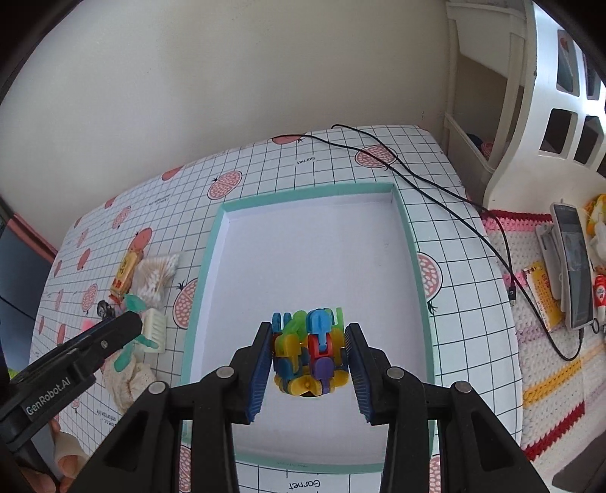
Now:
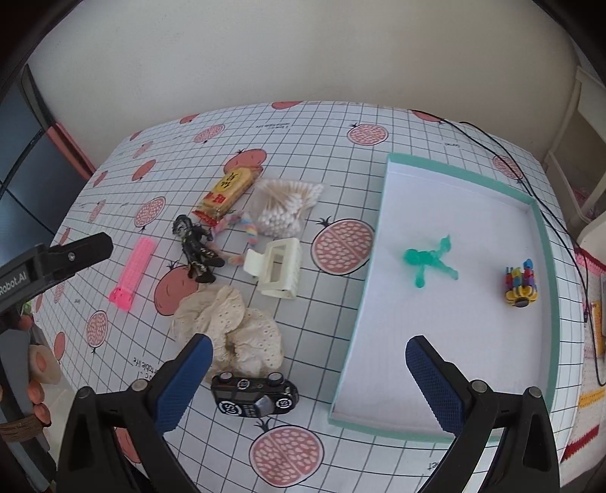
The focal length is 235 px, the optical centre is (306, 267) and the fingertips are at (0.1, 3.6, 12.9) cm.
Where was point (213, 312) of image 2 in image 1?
[116, 369]
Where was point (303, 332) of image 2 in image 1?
[171, 375]
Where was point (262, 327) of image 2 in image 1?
[141, 375]
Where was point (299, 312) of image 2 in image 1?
[168, 361]
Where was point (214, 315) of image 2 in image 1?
[115, 372]
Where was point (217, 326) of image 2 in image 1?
[118, 379]
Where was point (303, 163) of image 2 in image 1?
[173, 234]
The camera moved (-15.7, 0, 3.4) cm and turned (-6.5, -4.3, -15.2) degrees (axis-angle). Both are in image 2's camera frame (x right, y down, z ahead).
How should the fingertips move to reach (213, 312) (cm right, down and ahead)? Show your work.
Match in image 1: (116, 369)
Lens distortion: too large to triangulate
Depth: about 18.9 cm
Right of the camera: about -8.0 cm
Down from the camera: about 3.8 cm
Offset = (right, down, depth) - fingertips = (-8.0, 3.8, 18.9) - (0.1, 3.6, 12.9) = (-8.1, 0.2, 6.0) cm
Between the fingers? no
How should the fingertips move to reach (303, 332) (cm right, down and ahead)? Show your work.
Match in image 1: (171, 375)
Lens distortion: too large to triangulate
Depth: about 20.6 cm
Right of the camera = (x - centre x) * depth / focal length = (303 - 306) * 20.6 / 235 = -0.3 cm
Down from the camera = (y - centre y) * depth / focal length = (332 - 267) * 20.6 / 235 = 5.7 cm
Offset = (right, down, depth) - fingertips = (-0.3, 5.7, 20.6) - (0.1, 3.6, 12.9) = (-0.4, 2.1, 7.7) cm
Between the fingers? no
